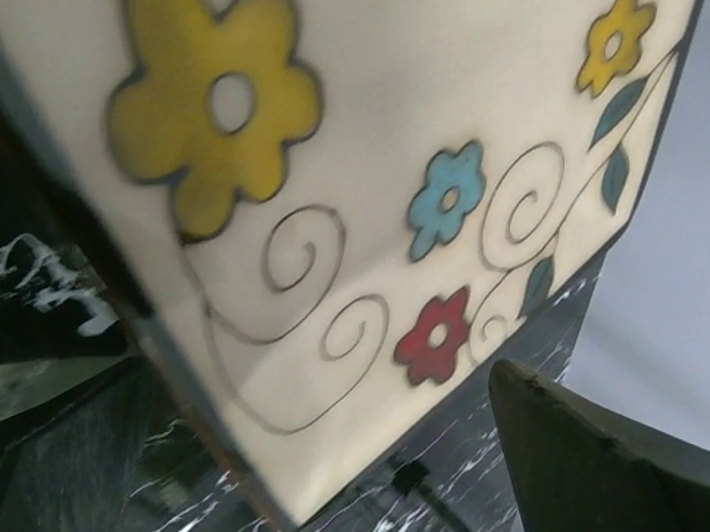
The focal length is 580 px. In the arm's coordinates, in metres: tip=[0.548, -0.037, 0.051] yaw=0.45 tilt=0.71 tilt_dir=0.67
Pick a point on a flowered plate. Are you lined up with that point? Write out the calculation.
Flowered plate: pixel (349, 152)
Going straight down, the gripper lands at: (296, 343)
Gap right in the picture ~ 0.019 m
Gap up in the picture ~ 0.050 m
Picture right, in the arm's axes = (cos(yaw), sin(yaw)) = (cos(0.45), sin(0.45)) = (0.900, 0.435)
Picture up, in the arm's axes = (-sin(yaw), cos(yaw)) = (-0.435, 0.900)
Move = gap right * picture right + gap up * picture up = 0.019 * (0.900, 0.435) + 0.050 * (-0.435, 0.900) = (-0.005, 0.053) m
Target = tip + move = (0.548, -0.037) + (-0.005, 0.053) = (0.543, 0.016) m
Length of the move = sqrt((-0.005)**2 + 0.053**2) = 0.053 m
Lined up (within 0.02 m)? 0.053 >= 0.02, so no
